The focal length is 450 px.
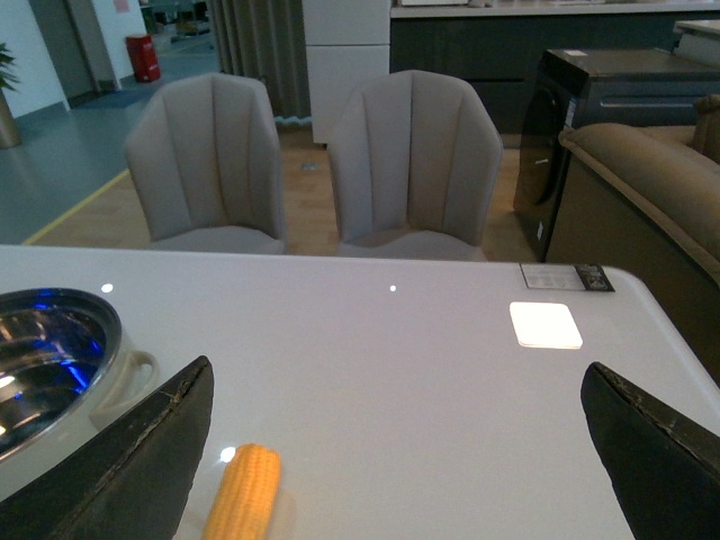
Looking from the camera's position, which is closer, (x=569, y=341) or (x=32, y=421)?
(x=32, y=421)

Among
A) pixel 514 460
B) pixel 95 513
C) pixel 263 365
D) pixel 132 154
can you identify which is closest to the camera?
pixel 95 513

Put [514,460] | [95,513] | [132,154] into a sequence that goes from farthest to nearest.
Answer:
1. [132,154]
2. [514,460]
3. [95,513]

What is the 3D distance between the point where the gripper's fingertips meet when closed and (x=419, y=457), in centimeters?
40.9

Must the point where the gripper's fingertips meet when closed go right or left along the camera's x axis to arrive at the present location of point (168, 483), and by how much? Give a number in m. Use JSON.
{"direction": "left", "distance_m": 0.043}

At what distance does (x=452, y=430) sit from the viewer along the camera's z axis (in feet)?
1.637

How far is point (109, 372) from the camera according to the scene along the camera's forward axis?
0.387 metres

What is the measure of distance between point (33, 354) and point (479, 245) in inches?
41.86

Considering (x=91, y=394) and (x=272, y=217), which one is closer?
(x=91, y=394)

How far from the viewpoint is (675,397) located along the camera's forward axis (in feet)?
1.771

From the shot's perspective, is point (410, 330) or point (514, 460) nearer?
point (514, 460)

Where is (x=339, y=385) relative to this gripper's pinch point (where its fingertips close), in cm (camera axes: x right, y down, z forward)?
(-3.4, 11.5, 45.8)

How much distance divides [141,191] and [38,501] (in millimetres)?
1366

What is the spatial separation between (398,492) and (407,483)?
1.4 centimetres

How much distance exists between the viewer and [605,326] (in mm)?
649

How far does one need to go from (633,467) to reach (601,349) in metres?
0.601

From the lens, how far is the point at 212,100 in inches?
47.52

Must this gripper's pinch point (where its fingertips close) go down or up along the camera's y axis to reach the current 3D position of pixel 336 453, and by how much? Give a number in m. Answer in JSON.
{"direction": "down", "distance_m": 0.165}

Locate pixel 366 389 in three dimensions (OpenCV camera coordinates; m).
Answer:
(0.007, 0.141, 0.551)

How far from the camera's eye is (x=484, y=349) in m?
0.612

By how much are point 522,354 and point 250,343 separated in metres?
0.374

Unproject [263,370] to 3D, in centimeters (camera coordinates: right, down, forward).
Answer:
(-12.5, 12.4, 58.0)

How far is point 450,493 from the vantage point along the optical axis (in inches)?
17.11

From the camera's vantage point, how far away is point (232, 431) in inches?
19.41

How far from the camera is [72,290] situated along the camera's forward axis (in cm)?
47.1

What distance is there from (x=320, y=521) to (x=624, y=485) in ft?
1.245

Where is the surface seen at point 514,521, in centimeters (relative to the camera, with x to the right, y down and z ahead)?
(14.3, 22.9, 41.2)
